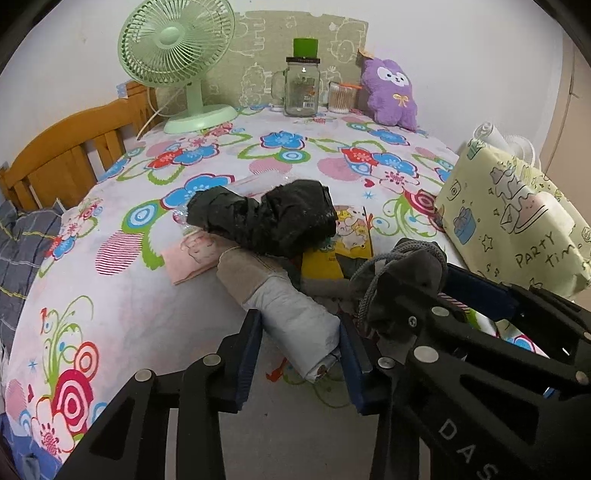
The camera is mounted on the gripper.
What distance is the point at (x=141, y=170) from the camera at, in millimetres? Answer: 289 millimetres
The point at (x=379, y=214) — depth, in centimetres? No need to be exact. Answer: 22 centimetres
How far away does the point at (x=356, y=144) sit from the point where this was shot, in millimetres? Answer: 356 millimetres
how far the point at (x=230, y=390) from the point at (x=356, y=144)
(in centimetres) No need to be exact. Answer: 38 centimetres
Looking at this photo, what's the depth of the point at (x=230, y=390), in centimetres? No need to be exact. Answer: 6 centimetres
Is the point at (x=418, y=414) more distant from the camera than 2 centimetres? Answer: Yes
